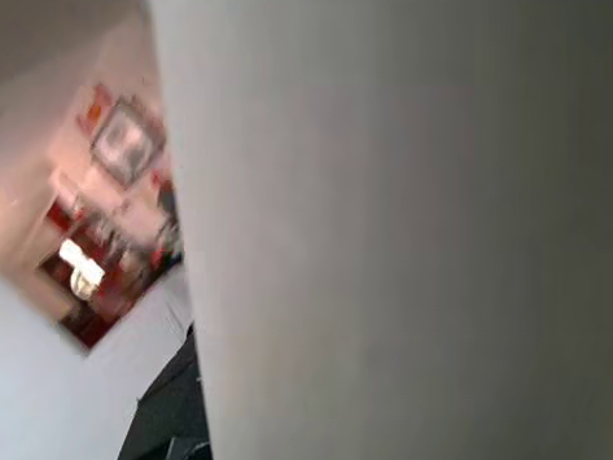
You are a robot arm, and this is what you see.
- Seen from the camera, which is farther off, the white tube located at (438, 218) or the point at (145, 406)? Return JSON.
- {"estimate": "point at (145, 406)"}
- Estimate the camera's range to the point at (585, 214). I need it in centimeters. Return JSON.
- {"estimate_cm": 4.4}
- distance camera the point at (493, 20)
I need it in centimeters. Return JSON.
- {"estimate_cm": 3.8}
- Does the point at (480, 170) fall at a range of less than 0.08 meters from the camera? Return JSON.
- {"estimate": true}
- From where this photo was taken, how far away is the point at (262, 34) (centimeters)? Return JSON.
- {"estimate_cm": 4.3}
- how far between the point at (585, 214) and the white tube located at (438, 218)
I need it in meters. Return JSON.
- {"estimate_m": 0.012}
